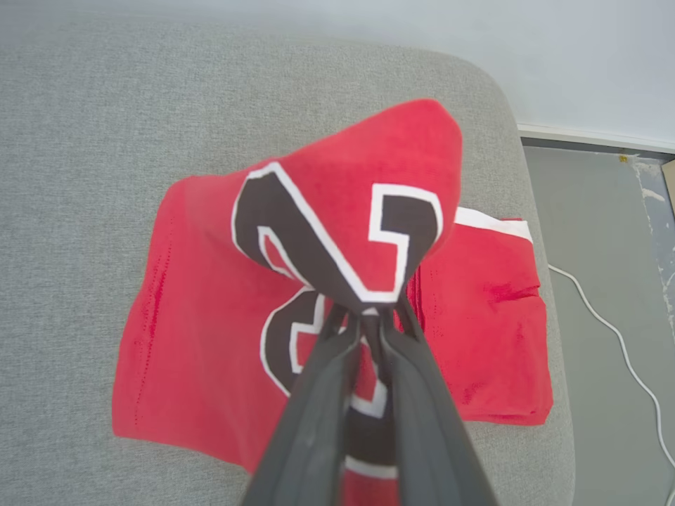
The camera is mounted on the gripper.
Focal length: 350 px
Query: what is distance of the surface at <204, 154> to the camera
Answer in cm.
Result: 27.3cm
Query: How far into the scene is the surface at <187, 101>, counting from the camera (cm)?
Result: 28.4cm
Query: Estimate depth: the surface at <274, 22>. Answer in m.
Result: 0.447m
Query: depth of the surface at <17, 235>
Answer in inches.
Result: 9.3in
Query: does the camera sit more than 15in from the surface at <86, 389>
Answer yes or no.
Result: No
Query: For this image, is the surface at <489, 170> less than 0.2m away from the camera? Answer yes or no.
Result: No
